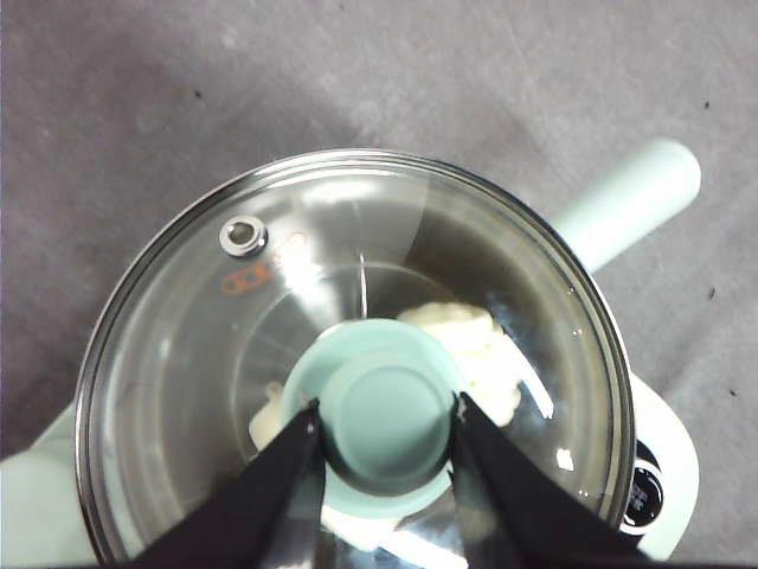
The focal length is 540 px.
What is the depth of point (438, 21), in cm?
34.5
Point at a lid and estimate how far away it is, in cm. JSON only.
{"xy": [377, 326], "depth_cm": 12.2}
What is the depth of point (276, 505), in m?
0.085
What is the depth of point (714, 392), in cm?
33.4
